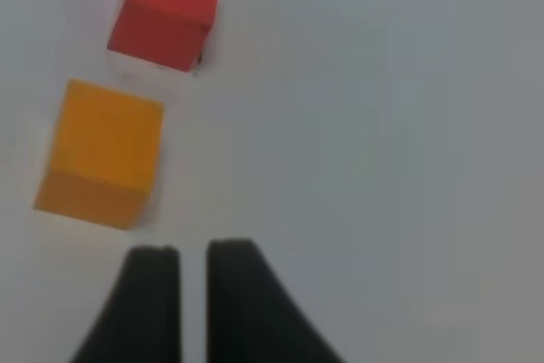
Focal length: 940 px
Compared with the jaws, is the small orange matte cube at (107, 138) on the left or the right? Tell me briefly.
Left for the small orange matte cube at (107, 138).
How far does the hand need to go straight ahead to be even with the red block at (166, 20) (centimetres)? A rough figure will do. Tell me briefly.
28 cm more.
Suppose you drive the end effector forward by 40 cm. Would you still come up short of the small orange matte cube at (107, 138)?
No
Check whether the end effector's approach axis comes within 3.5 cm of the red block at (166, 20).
No
